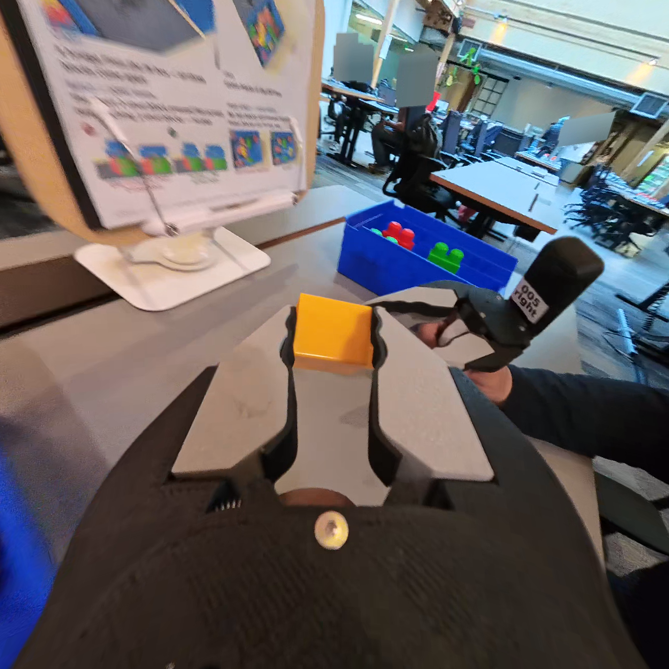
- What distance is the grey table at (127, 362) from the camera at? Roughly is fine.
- The camera is 29 cm from the grey table at (127, 362).
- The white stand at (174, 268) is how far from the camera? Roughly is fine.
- I'd estimate 40 cm.
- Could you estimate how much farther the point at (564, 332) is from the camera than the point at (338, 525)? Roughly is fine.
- Depth difference is 54 cm.
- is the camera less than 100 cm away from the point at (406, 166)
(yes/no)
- no
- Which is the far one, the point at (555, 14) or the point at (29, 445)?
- The point at (555, 14) is the more distant one.
